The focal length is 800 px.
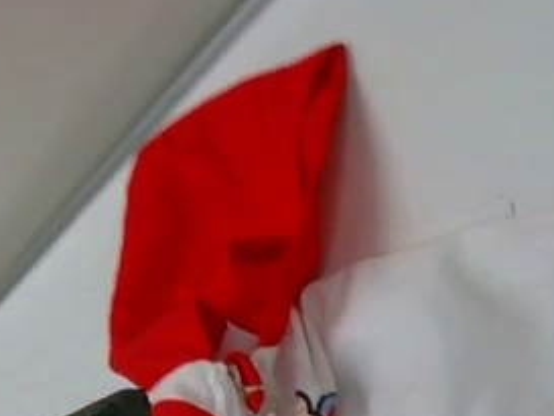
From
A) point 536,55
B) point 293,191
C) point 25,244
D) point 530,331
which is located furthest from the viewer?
point 25,244

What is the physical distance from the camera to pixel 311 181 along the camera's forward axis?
21.36 inches

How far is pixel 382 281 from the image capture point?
46.4 cm

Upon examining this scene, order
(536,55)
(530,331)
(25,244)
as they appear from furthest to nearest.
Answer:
(25,244)
(536,55)
(530,331)

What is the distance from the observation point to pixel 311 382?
0.446 metres

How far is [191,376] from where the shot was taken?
437 millimetres

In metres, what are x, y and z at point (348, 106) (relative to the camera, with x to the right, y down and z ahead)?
(0.050, -0.069, 0.560)

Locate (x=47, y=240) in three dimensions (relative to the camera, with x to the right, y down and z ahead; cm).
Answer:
(-23.0, 3.6, 85.9)

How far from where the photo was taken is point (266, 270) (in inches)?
20.49

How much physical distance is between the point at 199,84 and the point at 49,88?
13.6 cm

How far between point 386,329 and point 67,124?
17.85 inches

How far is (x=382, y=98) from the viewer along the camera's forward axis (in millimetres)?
536

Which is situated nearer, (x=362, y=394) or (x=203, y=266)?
(x=362, y=394)

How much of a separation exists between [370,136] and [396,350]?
0.535 feet

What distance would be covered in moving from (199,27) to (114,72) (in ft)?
0.285

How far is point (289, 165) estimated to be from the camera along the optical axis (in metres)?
0.576

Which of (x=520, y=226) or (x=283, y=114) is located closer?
(x=520, y=226)

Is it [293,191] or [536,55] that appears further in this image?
[293,191]

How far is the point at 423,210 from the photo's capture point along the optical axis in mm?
478

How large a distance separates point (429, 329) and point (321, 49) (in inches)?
9.75

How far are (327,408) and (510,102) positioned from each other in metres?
0.202

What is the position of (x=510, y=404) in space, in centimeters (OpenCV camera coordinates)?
(10.9, 9.2, 35.8)

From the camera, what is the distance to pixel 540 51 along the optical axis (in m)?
0.446
